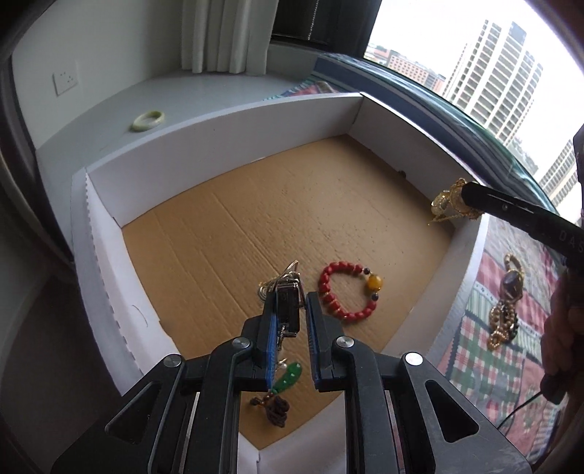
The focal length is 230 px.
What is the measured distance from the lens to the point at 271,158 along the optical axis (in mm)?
325

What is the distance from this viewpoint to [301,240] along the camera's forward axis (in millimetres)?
255

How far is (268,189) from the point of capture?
0.947 ft

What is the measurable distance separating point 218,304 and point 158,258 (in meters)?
0.085

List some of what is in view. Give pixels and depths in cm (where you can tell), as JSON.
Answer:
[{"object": "white box", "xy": [227, 121], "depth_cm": 22.6}, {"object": "brown cord", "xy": [278, 411]}]

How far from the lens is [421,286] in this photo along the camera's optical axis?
0.249 m

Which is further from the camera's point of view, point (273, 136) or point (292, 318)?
point (273, 136)

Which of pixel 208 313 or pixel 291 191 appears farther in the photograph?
pixel 291 191

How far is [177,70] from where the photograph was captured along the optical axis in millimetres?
589

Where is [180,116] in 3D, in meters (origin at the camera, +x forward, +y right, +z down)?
(0.391, -0.236, -0.271)

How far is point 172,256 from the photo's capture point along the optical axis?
21.6 centimetres

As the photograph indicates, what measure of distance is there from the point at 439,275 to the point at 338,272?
132 millimetres

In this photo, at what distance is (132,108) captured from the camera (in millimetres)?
409

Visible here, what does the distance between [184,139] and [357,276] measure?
0.793ft

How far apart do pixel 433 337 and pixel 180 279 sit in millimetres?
225

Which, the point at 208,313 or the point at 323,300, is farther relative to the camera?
the point at 323,300

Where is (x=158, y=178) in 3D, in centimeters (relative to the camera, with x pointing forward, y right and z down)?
(21.8, -14.9, -7.1)

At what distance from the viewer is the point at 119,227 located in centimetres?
21.5
